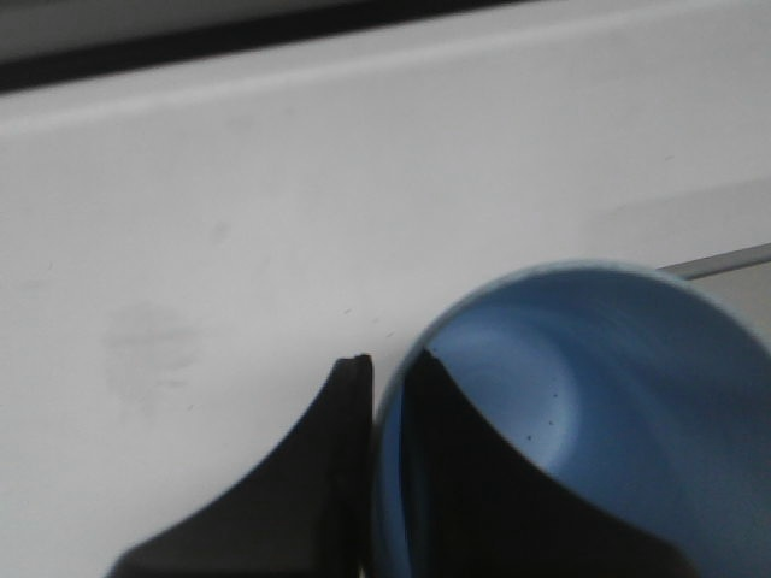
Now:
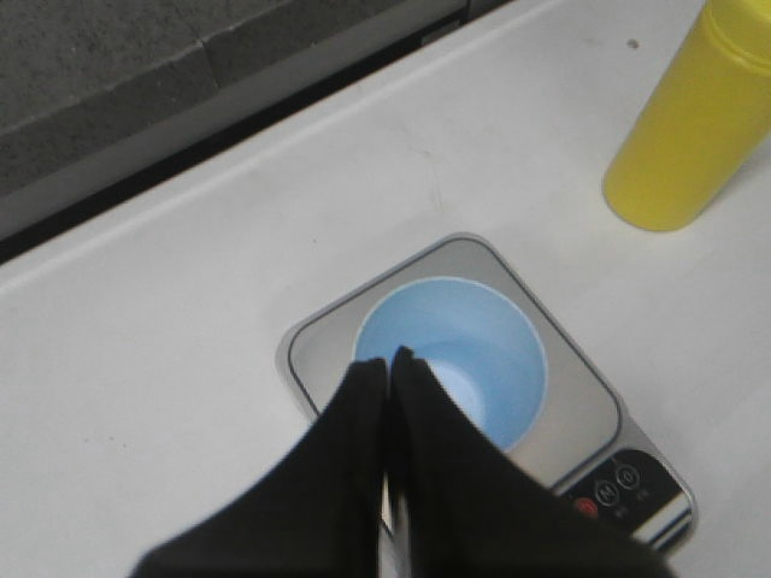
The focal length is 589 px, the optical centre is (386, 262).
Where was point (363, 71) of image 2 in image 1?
out of view
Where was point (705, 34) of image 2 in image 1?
out of view
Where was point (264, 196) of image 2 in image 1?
[628, 68]
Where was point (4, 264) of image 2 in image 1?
[289, 41]
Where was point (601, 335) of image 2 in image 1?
out of view
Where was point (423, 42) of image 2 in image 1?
out of view
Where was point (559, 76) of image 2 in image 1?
out of view
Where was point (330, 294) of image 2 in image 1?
[687, 232]
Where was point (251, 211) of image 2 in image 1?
[607, 82]
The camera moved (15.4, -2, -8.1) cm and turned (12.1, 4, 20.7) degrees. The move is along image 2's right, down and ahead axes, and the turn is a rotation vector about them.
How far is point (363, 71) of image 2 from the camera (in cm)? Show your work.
Same point in image 1: out of view, so can't triangulate
Estimated depth ~ 46.3 cm
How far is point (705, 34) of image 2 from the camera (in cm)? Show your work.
Same point in image 1: out of view, so can't triangulate
Estimated depth ~ 27.6 cm
